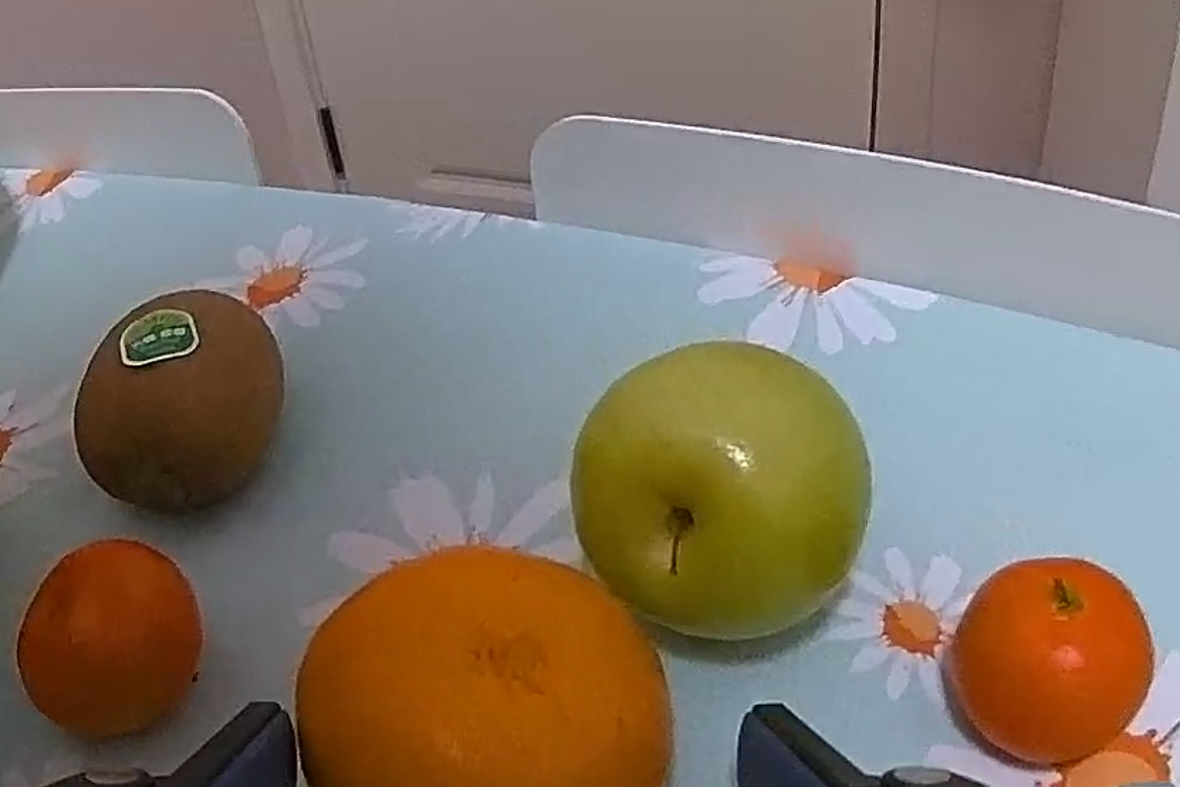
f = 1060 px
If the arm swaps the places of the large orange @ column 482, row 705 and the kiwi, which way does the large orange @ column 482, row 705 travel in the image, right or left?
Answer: left
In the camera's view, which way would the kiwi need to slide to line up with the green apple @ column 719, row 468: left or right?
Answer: right
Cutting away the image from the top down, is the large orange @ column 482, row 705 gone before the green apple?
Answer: no
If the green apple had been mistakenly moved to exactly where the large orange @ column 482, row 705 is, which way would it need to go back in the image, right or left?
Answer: right
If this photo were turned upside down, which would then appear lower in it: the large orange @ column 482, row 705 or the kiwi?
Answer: the kiwi
